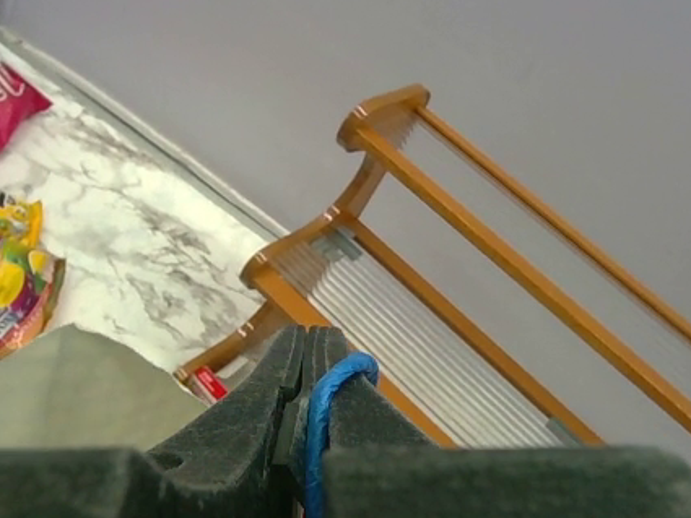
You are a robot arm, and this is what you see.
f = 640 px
[request] What's the z-distance of pixel x=347, y=163 from the camera?
[reply] Around 71.5 centimetres.
[request] What's the z-distance of pixel x=594, y=271 from the camera?
[reply] Around 47.6 centimetres.
[request] What's the z-distance of pixel x=451, y=174 from the camera?
[reply] Around 51.1 centimetres.
[request] What's the z-distance of pixel x=499, y=406 from the camera?
[reply] Around 53.3 centimetres.
[request] What's the z-distance of pixel x=90, y=262 from the camera?
[reply] Around 64.1 centimetres.
